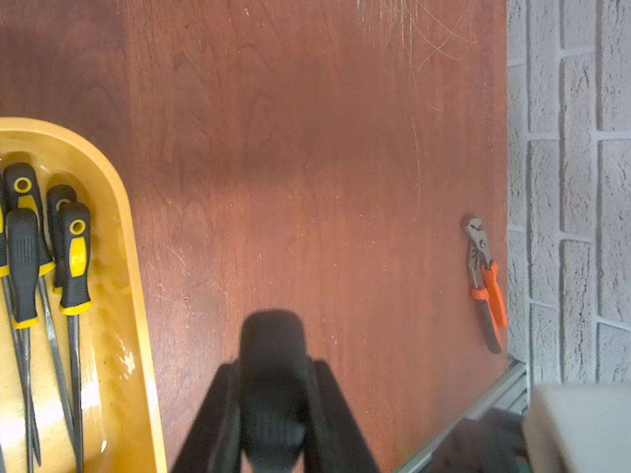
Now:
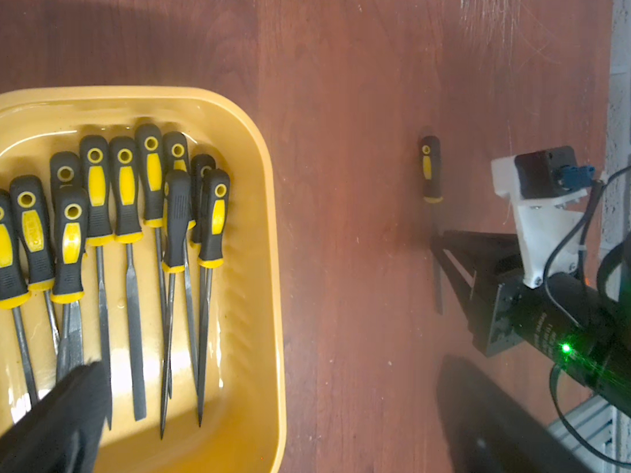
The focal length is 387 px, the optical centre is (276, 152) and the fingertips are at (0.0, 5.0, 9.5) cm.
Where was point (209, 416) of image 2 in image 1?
out of view
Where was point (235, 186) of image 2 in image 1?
[97, 219]
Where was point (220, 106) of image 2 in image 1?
[58, 137]
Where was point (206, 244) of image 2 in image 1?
[68, 288]
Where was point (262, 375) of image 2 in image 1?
[141, 427]
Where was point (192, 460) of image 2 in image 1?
out of view
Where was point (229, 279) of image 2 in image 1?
[104, 322]
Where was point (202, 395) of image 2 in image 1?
[80, 454]
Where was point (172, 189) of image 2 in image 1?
[12, 233]
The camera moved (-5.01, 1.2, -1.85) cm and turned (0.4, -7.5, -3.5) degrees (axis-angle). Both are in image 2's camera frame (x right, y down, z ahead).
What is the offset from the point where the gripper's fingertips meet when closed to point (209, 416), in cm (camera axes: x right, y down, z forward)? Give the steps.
In image 1: out of view, so can't triangulate
Estimated depth ≈ 27.9 cm
Right of the camera ≈ -4.8 cm
Down from the camera ≈ 17.8 cm
From the fingertips = (right, down, depth) − fingertips = (-4.8, 17.8, 27.9) − (0.0, 5.0, 9.5) = (-4.8, 12.8, 18.4) cm
Between the fingers? no
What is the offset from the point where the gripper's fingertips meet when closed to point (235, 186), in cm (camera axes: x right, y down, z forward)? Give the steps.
In image 1: (97, 219)
Lens distortion: small
With the camera's turn undone = (97, 219) rotated by (-0.4, 7.5, 3.5) degrees = (152, 209)
Parallax in x = 152 − 235 = -83 px
Pixels from centre = 152 − 276 = -124 px
Depth = (focal length × move right − pixels from centre × move ahead) ÷ parallax = (387 × (-5.01) − (-124) × (-1.85)) ÷ (-83) = (-1938.87 − 229.4) ÷ (-83) = -2168.27 ÷ (-83) = 26.1 cm
Right of the camera ≈ -2.8 cm
Down from the camera ≈ 2.1 cm
From the fingertips = (right, down, depth) − fingertips = (-2.8, 2.1, 26.1) − (0.0, 5.0, 9.5) = (-2.8, -2.9, 16.6) cm
Between the fingers? no
